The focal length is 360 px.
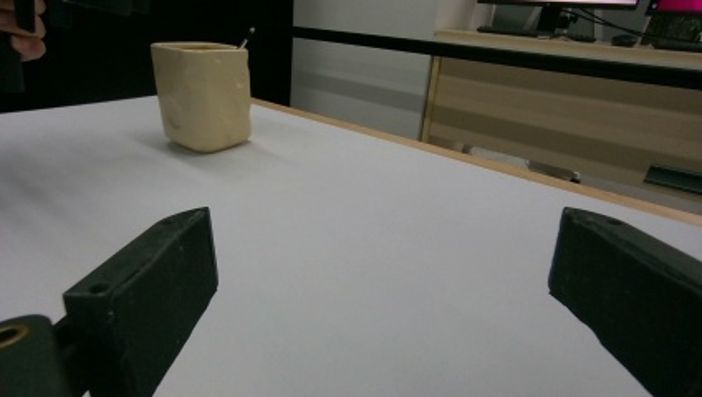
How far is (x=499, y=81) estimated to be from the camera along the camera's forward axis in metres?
1.363

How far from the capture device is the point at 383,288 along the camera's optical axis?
8.94 inches

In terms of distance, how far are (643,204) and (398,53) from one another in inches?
50.22

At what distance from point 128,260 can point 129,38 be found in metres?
1.290

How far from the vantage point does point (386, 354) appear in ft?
0.598

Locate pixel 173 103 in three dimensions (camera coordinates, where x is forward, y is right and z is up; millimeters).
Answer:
(387, -192, 103)

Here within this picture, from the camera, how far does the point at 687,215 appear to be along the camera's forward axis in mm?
397

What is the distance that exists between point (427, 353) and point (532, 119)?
138.4 centimetres

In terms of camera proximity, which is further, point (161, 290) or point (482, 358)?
point (482, 358)

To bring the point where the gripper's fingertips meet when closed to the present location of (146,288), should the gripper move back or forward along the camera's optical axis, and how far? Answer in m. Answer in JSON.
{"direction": "back", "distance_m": 0.048}

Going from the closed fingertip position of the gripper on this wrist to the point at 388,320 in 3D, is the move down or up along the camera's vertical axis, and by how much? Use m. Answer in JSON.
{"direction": "down", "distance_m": 0.063}

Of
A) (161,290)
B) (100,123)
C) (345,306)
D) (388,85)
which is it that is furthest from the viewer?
(388,85)

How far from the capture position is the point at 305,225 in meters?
0.287

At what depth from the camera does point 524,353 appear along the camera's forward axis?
0.188 meters

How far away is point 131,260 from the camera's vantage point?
6.5 centimetres

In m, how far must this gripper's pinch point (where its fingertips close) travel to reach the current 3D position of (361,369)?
0.098

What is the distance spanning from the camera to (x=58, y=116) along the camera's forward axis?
0.492 m

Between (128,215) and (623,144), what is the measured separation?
1458 millimetres

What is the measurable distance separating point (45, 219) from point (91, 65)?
98.7cm

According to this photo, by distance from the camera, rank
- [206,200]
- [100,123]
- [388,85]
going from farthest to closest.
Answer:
[388,85] > [100,123] > [206,200]

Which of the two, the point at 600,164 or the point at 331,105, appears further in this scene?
the point at 331,105

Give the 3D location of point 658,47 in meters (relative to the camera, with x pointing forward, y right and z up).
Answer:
(1.225, 1.053, 0.518)

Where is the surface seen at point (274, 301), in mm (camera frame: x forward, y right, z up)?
(210, -44, -60)

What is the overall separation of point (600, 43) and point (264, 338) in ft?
4.973

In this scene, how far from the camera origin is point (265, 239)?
266mm

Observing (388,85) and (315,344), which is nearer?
(315,344)

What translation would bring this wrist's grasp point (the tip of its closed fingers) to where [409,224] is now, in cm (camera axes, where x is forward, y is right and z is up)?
(18.9, 4.1, -1.5)
